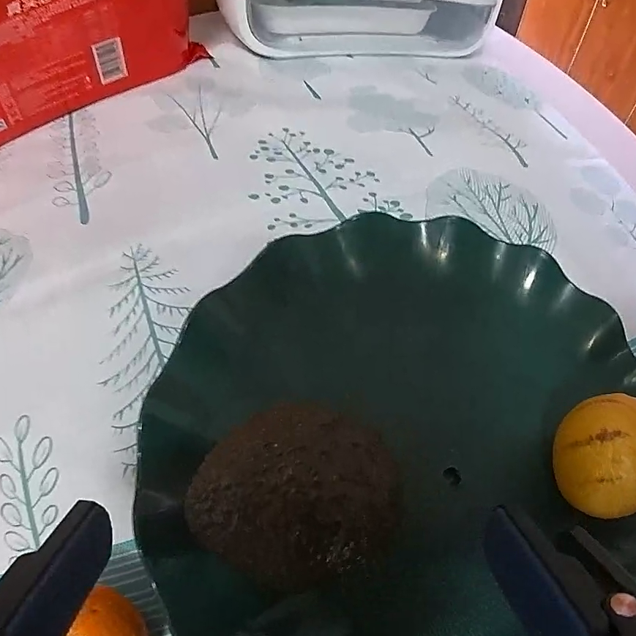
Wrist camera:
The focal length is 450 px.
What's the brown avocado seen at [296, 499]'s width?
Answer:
About 0.061 m.
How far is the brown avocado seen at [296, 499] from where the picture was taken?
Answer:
About 0.121 m.
